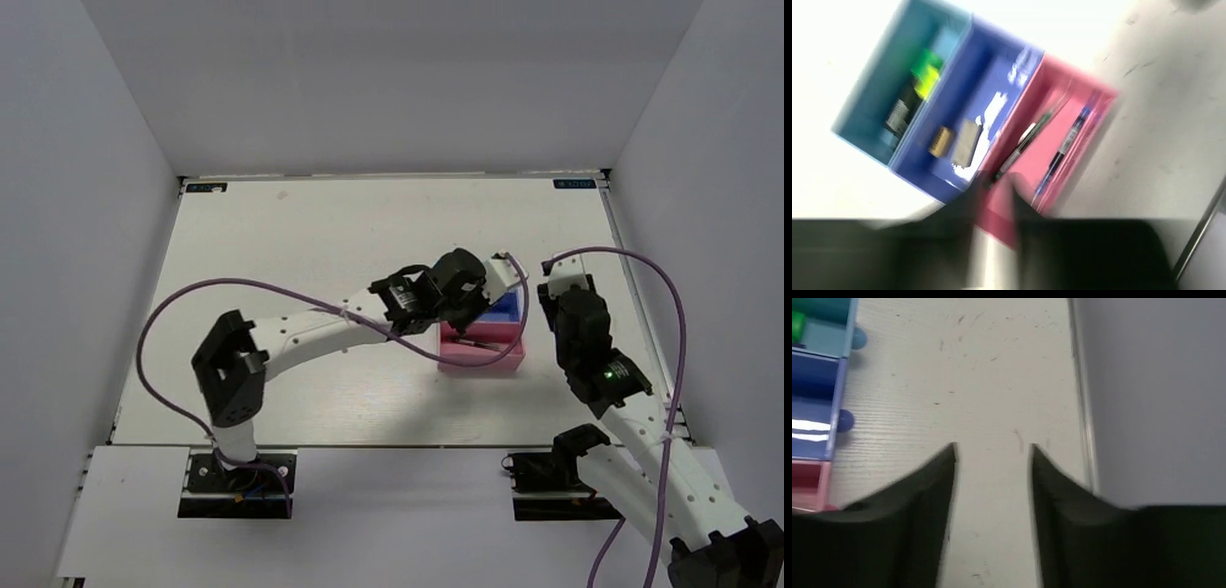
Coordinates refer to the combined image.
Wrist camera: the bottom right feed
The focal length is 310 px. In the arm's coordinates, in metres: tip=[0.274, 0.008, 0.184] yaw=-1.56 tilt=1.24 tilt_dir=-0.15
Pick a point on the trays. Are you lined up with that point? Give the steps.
Trays: at (798, 379)
Spot straight below the gripper: (919, 483)
Gap right in the picture ≈ -0.109 m
Gap up in the picture ≈ 0.070 m
Picture right, in the arm's axes = (cos(yaw), sin(yaw)) = (cos(-1.56), sin(-1.56)) = (0.011, -1.000)
Picture up, in the arm's axes = (-sin(yaw), cos(yaw)) = (1.000, 0.011)
Move = gap right × picture right + gap up × picture up = -0.109 × (0.011, -1.000) + 0.070 × (1.000, 0.011) = (0.069, 0.110) m
New position = tip + move = (0.274, 0.008) + (0.069, 0.110) = (0.343, 0.118) m
Length of the move = √(0.069² + 0.110²) = 0.130 m
Lined up (within 0.02 m)? 0.130 ≥ 0.02, so no
